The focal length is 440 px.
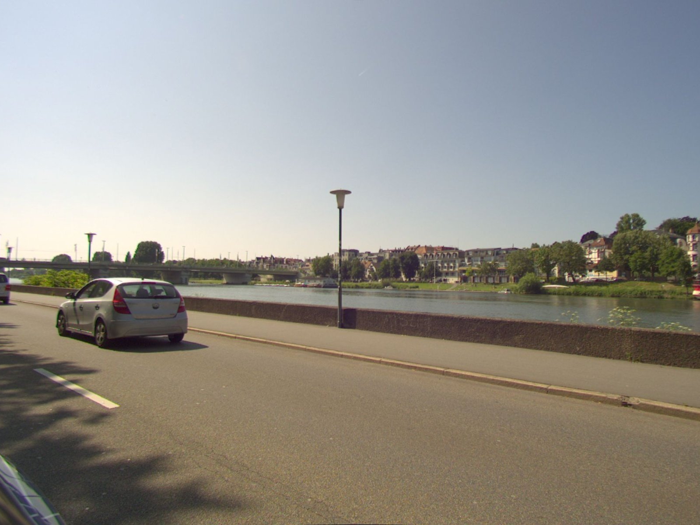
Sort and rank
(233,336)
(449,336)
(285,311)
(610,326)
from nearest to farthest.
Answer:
(610,326)
(449,336)
(233,336)
(285,311)

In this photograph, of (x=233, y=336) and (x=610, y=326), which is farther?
(x=233, y=336)

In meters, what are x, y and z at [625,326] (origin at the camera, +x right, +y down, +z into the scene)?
(5.86, 1.31, 9.13)

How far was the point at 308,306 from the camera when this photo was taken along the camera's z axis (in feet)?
46.8

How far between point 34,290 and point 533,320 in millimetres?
38380

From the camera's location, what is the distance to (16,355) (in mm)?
8270

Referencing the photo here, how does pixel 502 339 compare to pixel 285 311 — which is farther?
pixel 285 311

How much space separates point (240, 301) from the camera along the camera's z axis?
16.6 meters

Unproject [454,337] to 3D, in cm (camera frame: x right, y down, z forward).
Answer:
(247, 171, 1029)

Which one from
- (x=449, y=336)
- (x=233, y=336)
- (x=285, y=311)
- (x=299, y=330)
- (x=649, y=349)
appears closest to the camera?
(x=649, y=349)

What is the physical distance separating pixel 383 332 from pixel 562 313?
14.5 ft

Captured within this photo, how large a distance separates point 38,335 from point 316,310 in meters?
7.22

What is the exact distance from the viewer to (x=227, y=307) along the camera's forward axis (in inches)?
661

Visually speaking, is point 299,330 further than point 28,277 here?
No

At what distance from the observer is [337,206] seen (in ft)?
42.1

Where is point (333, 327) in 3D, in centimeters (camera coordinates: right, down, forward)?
(-50, 185, 1299)

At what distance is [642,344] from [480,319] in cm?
315

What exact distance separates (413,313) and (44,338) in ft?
29.8

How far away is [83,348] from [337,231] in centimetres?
679

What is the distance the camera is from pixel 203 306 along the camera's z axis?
9234 millimetres

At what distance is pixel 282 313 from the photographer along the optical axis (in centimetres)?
1460

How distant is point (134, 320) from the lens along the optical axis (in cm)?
826

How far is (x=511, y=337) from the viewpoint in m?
9.39
